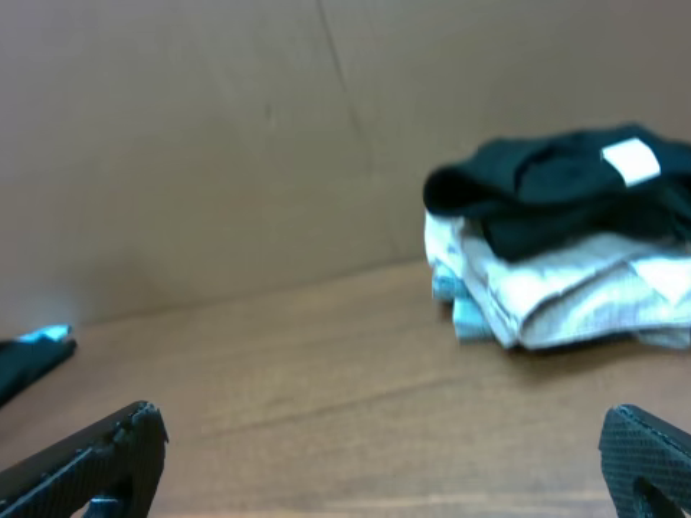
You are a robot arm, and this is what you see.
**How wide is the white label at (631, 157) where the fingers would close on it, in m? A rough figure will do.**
I'd say 0.03 m.

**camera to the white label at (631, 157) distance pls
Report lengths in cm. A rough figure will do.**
Estimated at 34 cm.

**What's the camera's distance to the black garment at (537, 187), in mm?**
353 mm or so.

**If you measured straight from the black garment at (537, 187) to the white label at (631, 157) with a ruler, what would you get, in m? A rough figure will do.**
It's about 0.07 m.

